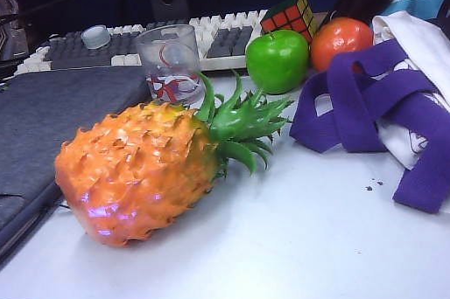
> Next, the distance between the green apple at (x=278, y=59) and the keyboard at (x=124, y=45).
Looks like 0.299 meters.
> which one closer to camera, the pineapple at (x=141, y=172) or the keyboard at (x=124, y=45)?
That would be the pineapple.
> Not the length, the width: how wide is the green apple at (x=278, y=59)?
Roughly 0.078 meters.
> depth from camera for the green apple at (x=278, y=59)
0.486 meters, roughly.
